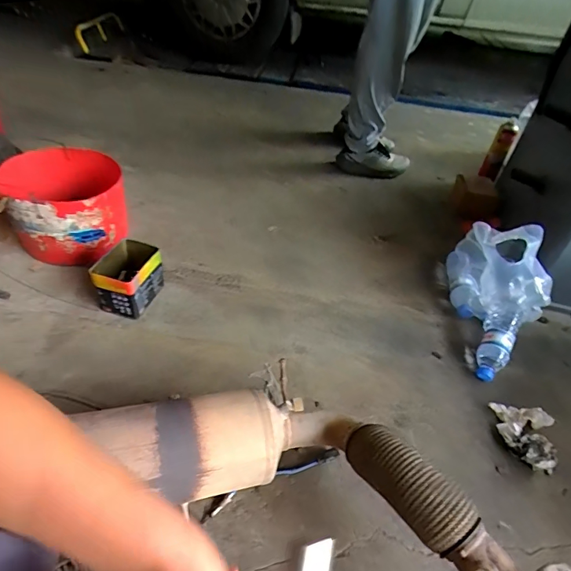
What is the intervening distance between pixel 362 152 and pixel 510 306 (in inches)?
28.82

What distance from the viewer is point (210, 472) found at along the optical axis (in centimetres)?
54.8

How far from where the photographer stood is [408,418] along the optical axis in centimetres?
78.0

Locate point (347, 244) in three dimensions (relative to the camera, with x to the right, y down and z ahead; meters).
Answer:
(0.177, -0.116, 1.157)

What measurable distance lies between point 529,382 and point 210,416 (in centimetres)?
66.9

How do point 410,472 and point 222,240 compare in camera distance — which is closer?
point 410,472

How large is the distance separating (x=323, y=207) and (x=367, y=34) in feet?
1.664

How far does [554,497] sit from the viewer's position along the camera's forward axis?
69.7 centimetres

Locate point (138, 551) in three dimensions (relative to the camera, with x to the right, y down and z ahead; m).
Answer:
(-0.096, 0.175, 0.266)

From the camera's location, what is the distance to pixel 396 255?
114.7 cm

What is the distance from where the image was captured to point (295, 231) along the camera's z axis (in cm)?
116.5

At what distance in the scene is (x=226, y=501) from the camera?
630mm

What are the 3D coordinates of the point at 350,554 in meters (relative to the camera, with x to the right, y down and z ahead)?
(0.097, 0.405, 0.607)

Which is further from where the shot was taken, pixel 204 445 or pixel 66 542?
pixel 204 445

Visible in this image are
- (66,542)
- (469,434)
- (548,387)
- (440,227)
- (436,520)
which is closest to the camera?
(66,542)

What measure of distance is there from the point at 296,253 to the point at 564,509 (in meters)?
0.755

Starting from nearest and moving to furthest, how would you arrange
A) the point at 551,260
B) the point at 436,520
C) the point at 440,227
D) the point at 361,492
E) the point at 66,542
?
the point at 66,542
the point at 436,520
the point at 361,492
the point at 551,260
the point at 440,227

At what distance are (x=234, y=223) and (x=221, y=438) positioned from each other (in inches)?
23.63

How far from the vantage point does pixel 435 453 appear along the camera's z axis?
733 millimetres

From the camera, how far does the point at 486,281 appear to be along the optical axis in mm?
915

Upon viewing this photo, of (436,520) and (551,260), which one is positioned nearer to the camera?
(436,520)

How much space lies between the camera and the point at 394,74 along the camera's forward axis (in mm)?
1253

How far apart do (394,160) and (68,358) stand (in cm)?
120.6
